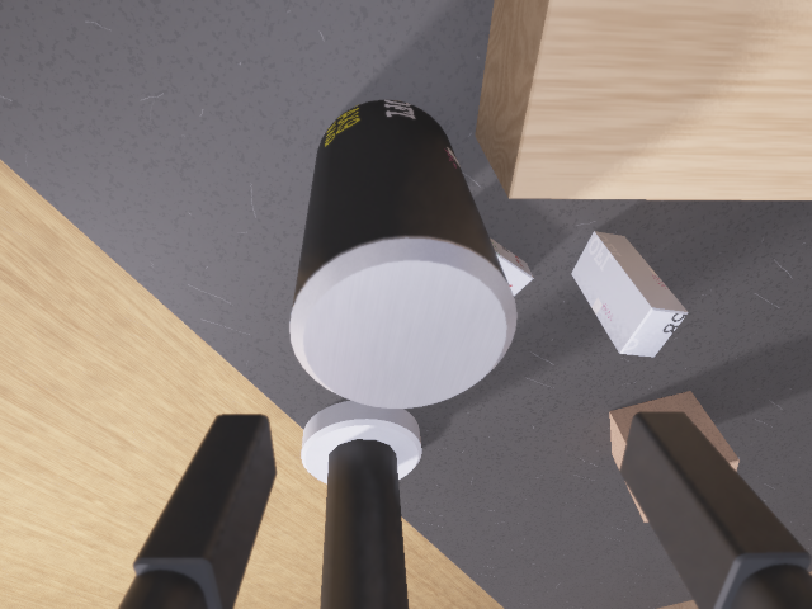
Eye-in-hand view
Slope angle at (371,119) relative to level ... 90 deg
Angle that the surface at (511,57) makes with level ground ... 90 deg
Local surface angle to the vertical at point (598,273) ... 0 deg
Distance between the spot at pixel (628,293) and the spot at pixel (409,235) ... 15.3 centimeters
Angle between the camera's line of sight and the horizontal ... 50 deg
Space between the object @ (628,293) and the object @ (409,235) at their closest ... 8.8 centimeters
